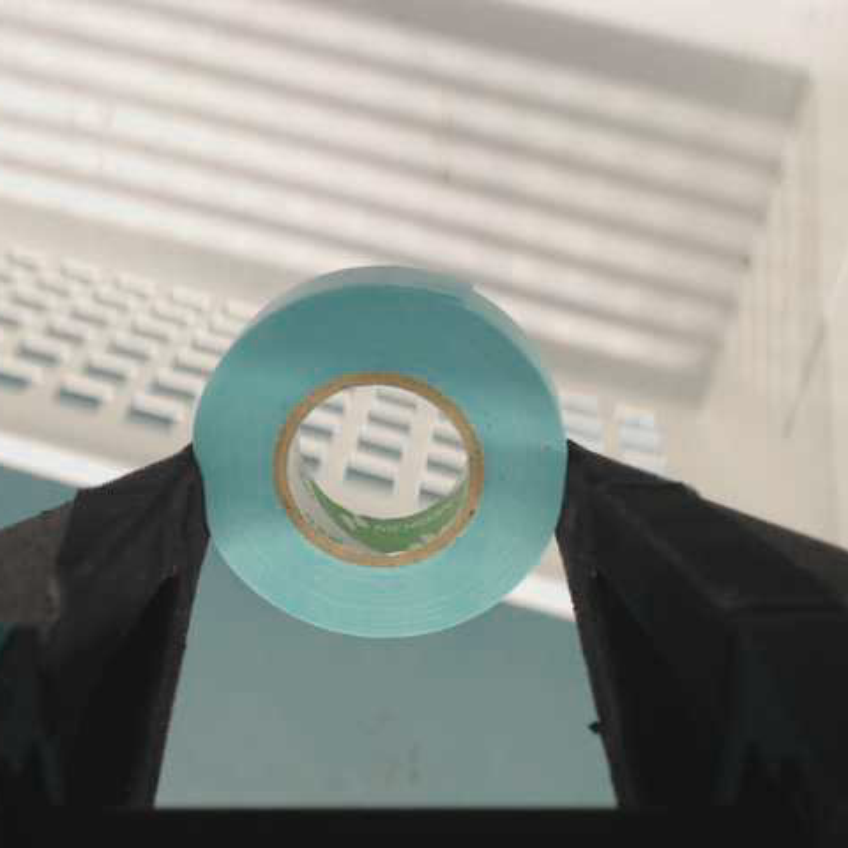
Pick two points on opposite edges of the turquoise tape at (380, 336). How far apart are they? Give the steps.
Actual size ≈ 5.3 cm
Edge pixels: (345, 271), (418, 634)
Apparent size = √((418 − 345)² + (634 − 271)²) = 370 px
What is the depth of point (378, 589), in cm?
16.3
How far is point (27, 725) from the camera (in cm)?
9.1
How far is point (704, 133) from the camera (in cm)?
30.4
